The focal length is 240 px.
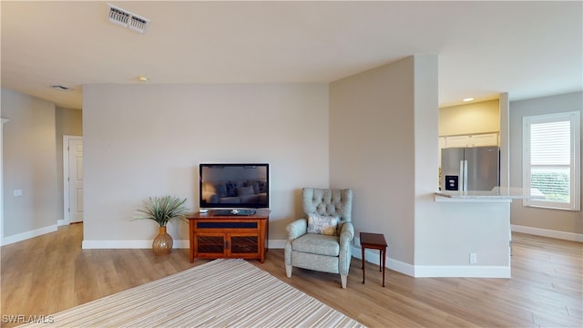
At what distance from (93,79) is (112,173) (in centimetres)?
150

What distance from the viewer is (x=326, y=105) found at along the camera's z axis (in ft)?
12.9

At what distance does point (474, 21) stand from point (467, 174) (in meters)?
3.42

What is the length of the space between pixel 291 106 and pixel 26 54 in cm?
335

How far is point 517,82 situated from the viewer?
389 centimetres

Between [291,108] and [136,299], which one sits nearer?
[136,299]

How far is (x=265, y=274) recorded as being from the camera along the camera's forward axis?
2.96 m

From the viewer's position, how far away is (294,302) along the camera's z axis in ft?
7.70

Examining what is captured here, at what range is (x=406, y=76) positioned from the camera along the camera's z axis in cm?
299

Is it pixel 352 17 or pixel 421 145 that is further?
pixel 421 145

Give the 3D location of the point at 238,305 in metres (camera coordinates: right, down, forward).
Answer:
(-0.52, 1.37, 2.31)

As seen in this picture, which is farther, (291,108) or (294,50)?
(291,108)

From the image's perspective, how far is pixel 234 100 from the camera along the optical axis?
3.98 metres

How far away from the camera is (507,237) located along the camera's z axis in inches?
112

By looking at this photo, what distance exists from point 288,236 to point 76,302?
2.23 metres

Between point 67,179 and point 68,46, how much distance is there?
13.8ft

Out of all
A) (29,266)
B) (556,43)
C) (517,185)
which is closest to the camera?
(556,43)

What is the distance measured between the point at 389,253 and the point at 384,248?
0.64 m

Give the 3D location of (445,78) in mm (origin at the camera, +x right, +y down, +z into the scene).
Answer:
(2422, -1336, 3736)

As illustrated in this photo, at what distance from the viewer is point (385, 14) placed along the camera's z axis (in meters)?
2.09

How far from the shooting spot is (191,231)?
11.1 feet

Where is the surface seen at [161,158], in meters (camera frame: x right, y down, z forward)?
(-2.17, -0.10, 3.98)

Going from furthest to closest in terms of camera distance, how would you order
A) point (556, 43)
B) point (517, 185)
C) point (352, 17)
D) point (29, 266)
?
point (517, 185) → point (29, 266) → point (556, 43) → point (352, 17)
